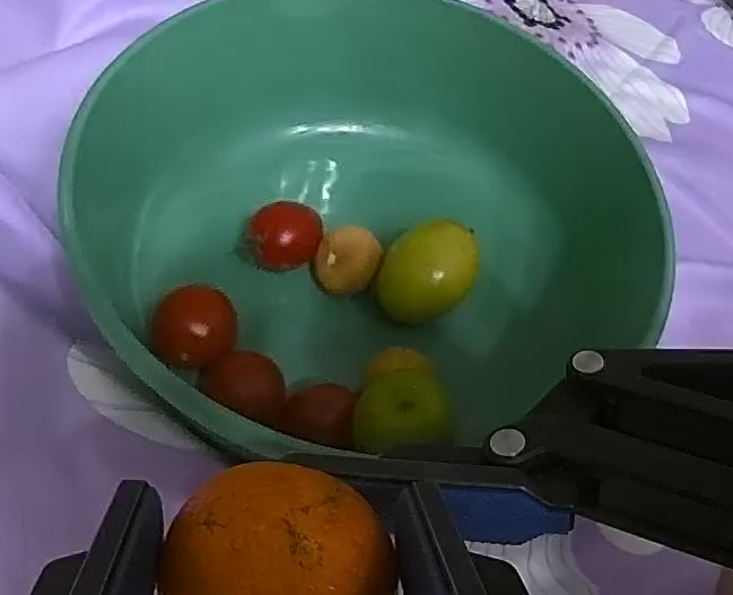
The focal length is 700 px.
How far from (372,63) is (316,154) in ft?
0.15

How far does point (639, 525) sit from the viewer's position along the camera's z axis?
0.12 meters

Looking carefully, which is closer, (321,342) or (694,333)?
(321,342)

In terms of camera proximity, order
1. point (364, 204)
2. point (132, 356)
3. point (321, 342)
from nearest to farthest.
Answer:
point (132, 356), point (321, 342), point (364, 204)

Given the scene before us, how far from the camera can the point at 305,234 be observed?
0.867ft

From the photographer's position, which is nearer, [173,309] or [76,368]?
[76,368]

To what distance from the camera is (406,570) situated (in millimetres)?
106

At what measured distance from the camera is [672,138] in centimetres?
39.1

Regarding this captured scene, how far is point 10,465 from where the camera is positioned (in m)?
0.20

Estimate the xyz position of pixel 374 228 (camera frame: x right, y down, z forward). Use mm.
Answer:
(3, -29, 291)

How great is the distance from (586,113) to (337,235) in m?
0.11

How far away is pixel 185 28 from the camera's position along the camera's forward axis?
24.3cm

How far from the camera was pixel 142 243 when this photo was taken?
25.2cm

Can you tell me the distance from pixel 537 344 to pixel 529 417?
140 mm

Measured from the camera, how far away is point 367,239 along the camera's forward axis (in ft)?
0.86

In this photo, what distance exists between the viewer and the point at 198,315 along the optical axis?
9.17 inches

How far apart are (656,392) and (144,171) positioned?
7.76 inches

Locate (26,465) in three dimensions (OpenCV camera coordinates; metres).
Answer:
(-0.108, 0.054, 0.199)

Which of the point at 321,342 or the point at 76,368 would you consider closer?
the point at 76,368

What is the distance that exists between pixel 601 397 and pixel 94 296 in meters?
0.13

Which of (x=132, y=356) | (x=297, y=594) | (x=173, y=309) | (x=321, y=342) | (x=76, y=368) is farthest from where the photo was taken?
(x=321, y=342)

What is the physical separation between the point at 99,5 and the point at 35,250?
0.15 metres

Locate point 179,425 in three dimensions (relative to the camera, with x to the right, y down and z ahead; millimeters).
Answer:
(-57, 39, 205)
